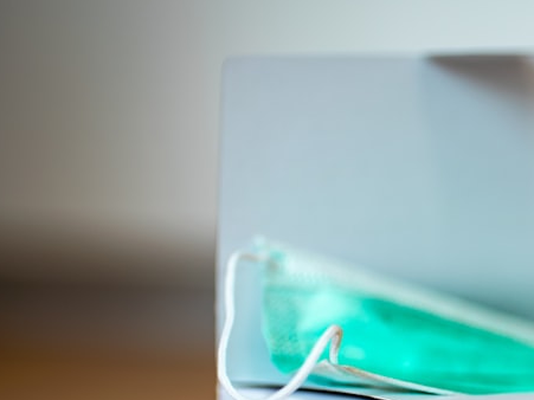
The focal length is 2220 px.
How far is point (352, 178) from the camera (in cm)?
80.0
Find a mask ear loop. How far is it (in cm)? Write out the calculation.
Location: (226, 334)
Edge pixels: (224, 269), (298, 388)
Span in pixels = √((298 − 224)² + (388 − 269)²) = 140 px
True span ≈ 4.7 cm
Depth = focal length × true span / span in pixels = 2220 × 4.7 / 140 = 74.5 cm
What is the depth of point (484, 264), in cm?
84.0
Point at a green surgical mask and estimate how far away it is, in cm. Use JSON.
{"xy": [437, 340], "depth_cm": 77.9}
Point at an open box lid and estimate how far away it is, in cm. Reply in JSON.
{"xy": [455, 182], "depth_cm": 82.6}
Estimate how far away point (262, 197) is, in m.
0.784
